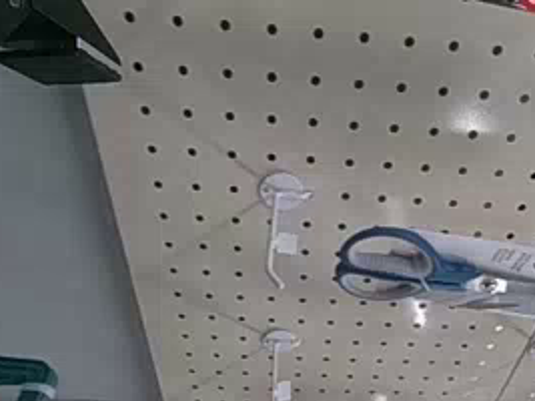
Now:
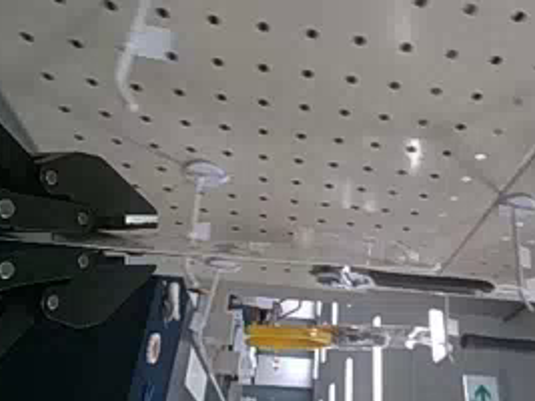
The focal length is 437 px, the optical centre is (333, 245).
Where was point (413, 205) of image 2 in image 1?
[456, 355]
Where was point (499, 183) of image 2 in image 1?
[528, 329]
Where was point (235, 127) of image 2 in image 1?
[310, 299]
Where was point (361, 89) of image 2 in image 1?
hidden
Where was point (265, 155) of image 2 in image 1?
[332, 321]
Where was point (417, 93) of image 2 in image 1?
hidden
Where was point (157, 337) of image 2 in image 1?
out of view
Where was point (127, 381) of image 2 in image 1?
out of view
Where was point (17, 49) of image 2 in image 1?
[158, 253]
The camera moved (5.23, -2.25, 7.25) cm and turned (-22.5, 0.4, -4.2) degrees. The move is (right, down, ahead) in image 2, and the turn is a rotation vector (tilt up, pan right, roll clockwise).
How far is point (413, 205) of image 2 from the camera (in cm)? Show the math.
Match in image 1: (456, 355)
Lens distortion: small
Corrected for the turn = (456, 355) rotated by (22.5, -0.4, 4.2) degrees = (448, 189)
Parallax in x = 448 - 413 = 35 px
Pixels from centre = 448 - 333 = 115 px
Depth = (focal length * move right - pixels from centre * move ahead) / parallax = (437 * 5.23 - 115 * 7.25) / 35 = (2285.51 - 833.75) / 35 = 1451.76 / 35 = 41.5 cm
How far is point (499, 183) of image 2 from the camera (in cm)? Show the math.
Match in image 1: (528, 329)
Lens distortion: small
Corrected for the turn = (528, 329) rotated by (22.5, -0.4, 4.2) degrees = (523, 169)
Parallax in x = 523 - 499 = 24 px
Pixels from centre = 523 - 333 = 190 px
Depth = (focal length * move right - pixels from centre * move ahead) / parallax = (437 * 5.23 - 190 * 7.25) / 24 = (2285.51 - 1377.5) / 24 = 908.01 / 24 = 37.8 cm
